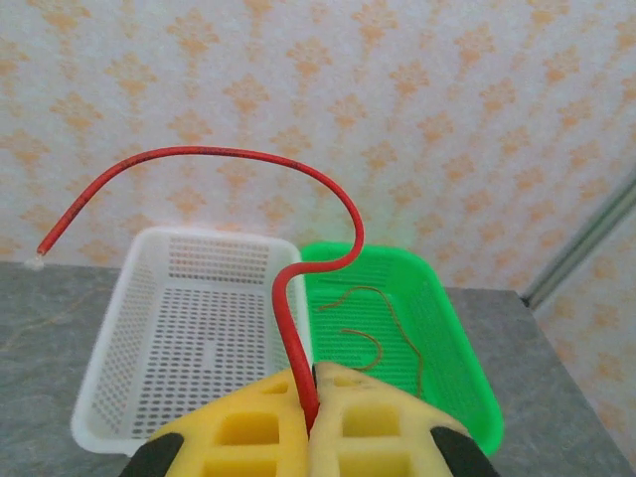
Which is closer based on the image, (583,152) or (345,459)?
(345,459)

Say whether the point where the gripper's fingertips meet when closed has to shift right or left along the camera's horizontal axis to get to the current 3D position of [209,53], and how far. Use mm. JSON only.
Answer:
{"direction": "left", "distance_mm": 129}

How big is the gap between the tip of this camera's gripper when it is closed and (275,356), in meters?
0.538

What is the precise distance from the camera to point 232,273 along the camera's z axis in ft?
2.281

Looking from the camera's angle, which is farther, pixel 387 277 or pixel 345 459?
pixel 387 277

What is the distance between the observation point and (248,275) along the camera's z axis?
0.702 meters

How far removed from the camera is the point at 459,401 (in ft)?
1.927

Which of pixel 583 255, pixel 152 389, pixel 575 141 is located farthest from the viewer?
pixel 583 255

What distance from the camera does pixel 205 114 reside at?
1.742 ft

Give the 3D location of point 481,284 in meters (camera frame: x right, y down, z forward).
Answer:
(0.378, 0.102, 0.874)

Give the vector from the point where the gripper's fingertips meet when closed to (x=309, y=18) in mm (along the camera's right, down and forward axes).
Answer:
(-6, -301, 374)

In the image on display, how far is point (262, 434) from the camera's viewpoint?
73mm

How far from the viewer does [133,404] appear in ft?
1.692

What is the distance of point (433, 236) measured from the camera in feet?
2.464

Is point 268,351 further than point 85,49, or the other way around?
point 268,351

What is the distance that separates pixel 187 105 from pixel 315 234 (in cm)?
30.5

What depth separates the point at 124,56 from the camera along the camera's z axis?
1.534 ft

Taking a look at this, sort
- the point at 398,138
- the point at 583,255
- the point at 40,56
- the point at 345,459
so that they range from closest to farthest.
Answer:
the point at 345,459 → the point at 40,56 → the point at 398,138 → the point at 583,255

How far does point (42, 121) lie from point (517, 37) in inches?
25.04

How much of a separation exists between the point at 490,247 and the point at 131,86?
0.697 m

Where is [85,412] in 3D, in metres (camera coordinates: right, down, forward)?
(-0.240, 0.183, 0.409)

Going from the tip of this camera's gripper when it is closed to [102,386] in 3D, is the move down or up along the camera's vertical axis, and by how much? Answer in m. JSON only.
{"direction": "down", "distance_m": 0.136}

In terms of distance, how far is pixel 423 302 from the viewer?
0.714m

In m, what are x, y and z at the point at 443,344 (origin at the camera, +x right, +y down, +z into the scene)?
(0.216, 0.174, 0.646)

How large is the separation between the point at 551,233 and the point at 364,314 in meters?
0.419

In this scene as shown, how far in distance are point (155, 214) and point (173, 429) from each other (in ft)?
2.015

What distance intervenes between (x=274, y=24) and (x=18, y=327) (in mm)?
555
